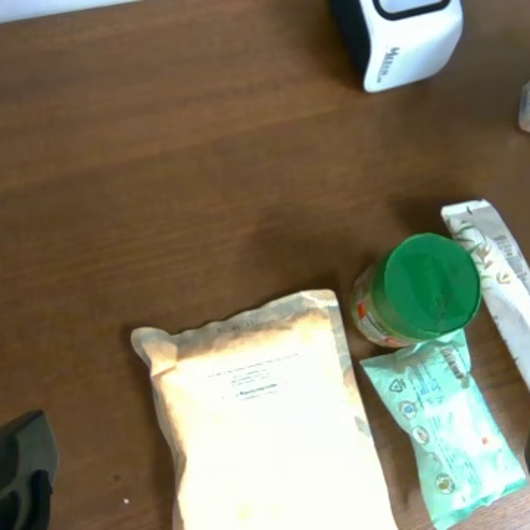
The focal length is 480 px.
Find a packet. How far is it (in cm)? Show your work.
Location: (258, 399)
Edges: (173, 450), (362, 407)
Span in the image = √((362 − 173)² + (450 − 407)²) = 194 px
Actual span ≈ 13.3 cm
Distance from the camera = focal length × actual span ÷ span in the image = 480 × 13.3 ÷ 194 = 32.9 cm
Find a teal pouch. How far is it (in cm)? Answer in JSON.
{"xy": [471, 473], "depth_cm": 32.1}
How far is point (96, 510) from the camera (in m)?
0.312
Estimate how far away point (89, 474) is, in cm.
31.6
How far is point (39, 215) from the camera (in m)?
0.357
